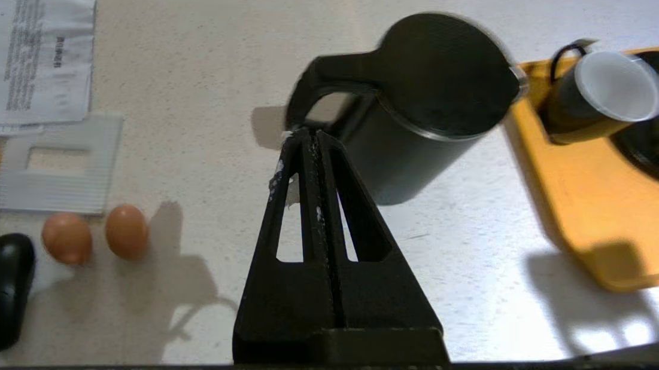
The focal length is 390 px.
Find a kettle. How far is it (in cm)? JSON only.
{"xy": [425, 101], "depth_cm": 29.8}
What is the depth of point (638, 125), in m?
0.501
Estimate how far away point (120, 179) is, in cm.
45.2
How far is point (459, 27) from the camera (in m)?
0.323
